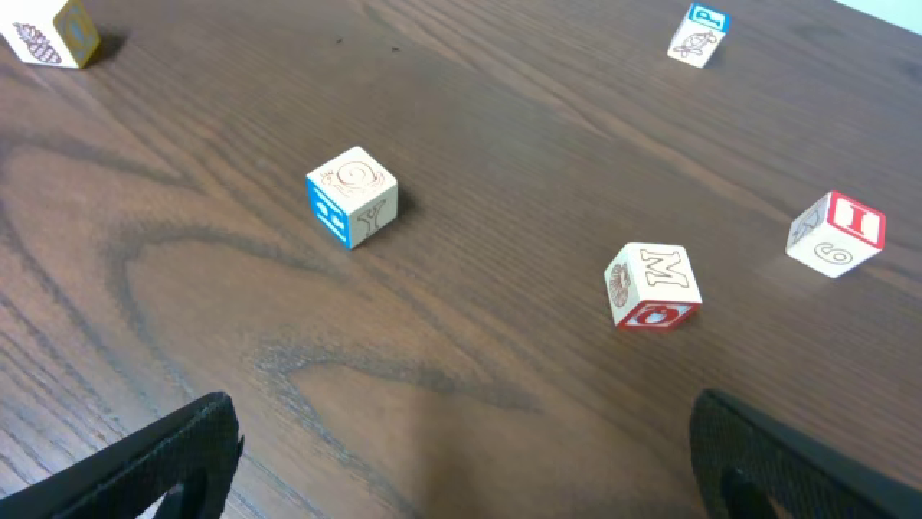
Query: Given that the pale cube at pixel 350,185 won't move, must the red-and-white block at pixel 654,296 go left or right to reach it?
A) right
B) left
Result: B) left
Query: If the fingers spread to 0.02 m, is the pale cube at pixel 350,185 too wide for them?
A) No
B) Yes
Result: B) Yes
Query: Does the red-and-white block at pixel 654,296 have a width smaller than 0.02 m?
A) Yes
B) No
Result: B) No
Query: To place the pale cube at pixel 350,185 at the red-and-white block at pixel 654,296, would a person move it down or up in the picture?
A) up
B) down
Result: B) down
